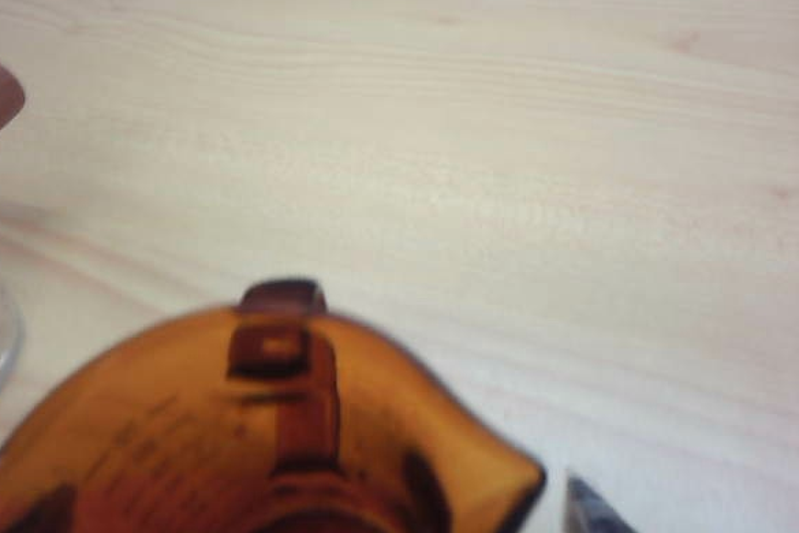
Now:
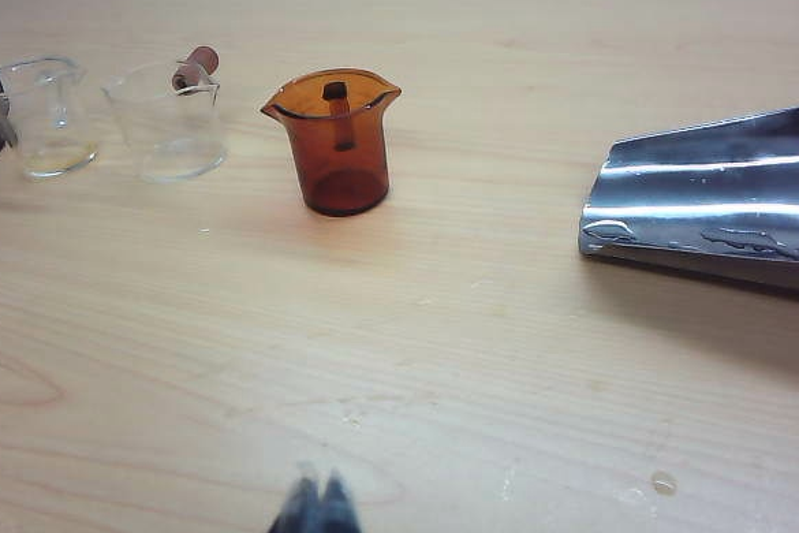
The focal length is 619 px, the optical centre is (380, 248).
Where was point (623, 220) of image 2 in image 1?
out of view
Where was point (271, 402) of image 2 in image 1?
out of view
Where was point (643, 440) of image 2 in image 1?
out of view
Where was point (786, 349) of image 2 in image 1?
out of view
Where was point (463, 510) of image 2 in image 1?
out of view
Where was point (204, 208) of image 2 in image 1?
out of view
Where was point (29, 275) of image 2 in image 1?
out of view
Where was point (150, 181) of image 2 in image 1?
out of view
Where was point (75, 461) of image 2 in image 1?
out of view
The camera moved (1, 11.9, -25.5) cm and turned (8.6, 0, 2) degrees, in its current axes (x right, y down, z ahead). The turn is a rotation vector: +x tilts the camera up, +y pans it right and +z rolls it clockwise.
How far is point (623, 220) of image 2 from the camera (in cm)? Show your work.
Match in image 1: out of view, so can't triangulate
Estimated depth ≈ 29.4 cm
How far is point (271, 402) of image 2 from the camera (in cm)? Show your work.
Match in image 1: out of view, so can't triangulate
Estimated depth ≈ 24.3 cm
